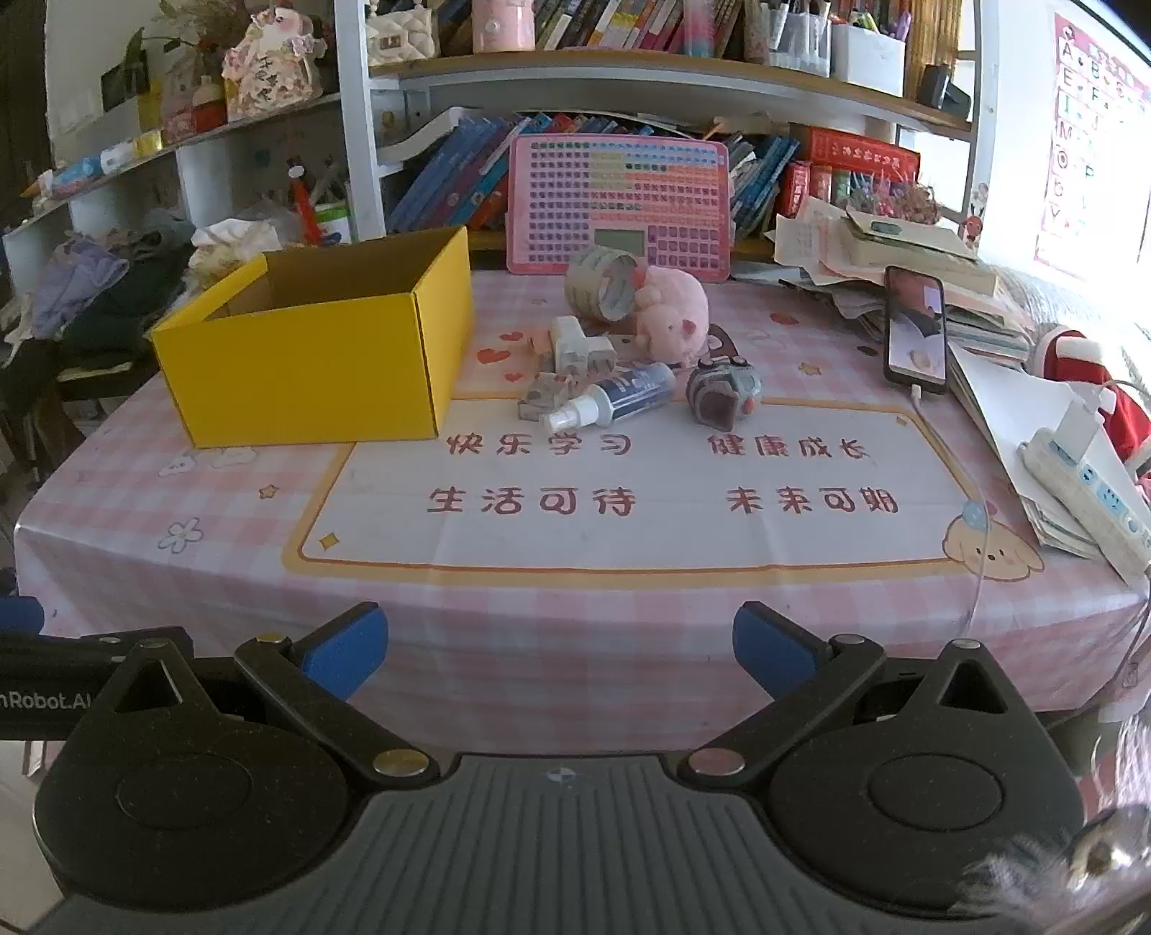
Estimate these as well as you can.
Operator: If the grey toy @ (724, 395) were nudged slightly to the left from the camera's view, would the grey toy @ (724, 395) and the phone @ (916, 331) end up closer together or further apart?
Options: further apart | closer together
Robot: further apart
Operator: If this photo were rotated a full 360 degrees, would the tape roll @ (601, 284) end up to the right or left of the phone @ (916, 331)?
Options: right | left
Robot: left
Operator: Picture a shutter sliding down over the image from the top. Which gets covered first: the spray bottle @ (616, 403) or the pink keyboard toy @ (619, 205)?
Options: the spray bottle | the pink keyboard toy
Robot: the pink keyboard toy
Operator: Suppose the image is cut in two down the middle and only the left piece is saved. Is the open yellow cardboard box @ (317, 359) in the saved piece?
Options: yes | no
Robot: yes
